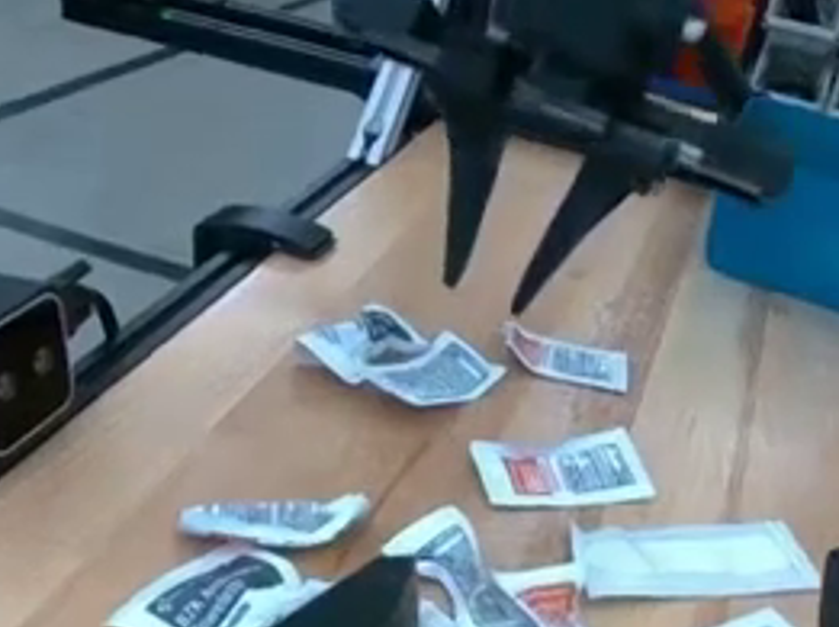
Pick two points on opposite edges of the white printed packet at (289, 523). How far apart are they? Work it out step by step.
Physical size: about 5.3 cm
Edges: (181, 529), (358, 520)
Size in pixels = sqrt((358 - 181)^2 + (529 - 520)^2) = 177 px
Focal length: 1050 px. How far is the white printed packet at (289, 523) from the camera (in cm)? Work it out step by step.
Distance from the camera = focal length * physical size / size in pixels = 1050 * 5.3 / 177 = 31.4 cm
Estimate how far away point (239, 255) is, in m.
0.481
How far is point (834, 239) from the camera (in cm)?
52.5
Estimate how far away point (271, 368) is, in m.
0.408
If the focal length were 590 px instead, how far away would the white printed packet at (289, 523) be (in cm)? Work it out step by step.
Distance from the camera = focal length * physical size / size in pixels = 590 * 5.3 / 177 = 17.7 cm
